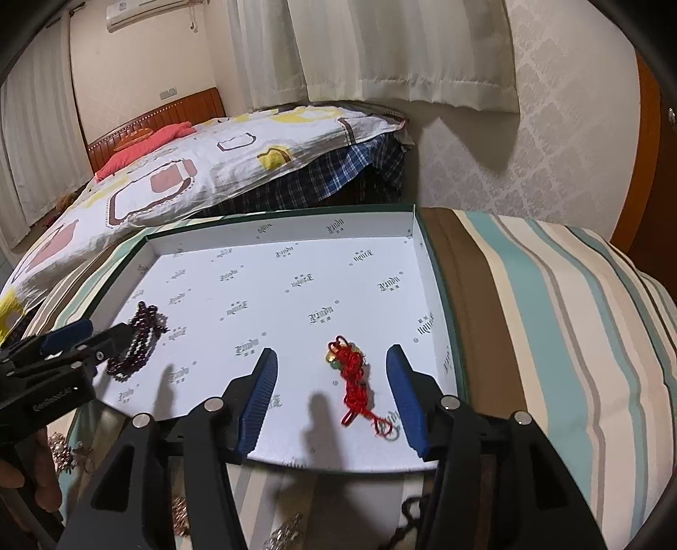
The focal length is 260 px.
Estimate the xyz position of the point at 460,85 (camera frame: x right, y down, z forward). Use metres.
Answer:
(0.310, -0.488, 0.412)

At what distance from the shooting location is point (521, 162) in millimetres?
476

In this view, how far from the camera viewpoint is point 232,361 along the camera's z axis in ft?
0.56

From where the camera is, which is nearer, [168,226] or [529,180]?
[168,226]

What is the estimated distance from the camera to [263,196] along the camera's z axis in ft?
2.04

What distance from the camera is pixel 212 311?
0.21 metres

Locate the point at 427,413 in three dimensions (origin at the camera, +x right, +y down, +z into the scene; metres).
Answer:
(0.031, 0.039, 0.072)

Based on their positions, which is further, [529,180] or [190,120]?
[190,120]

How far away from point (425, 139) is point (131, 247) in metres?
0.85

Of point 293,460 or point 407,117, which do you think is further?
point 407,117

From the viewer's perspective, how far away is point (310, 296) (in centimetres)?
20.4

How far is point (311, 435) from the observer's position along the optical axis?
0.421 feet

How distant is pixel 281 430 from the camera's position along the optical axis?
0.430ft

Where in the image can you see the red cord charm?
(355, 380)

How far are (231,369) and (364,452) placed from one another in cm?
10.3

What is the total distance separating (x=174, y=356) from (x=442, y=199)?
87.0 centimetres

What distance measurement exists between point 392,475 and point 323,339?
0.10 metres

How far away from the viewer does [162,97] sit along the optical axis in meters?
1.52
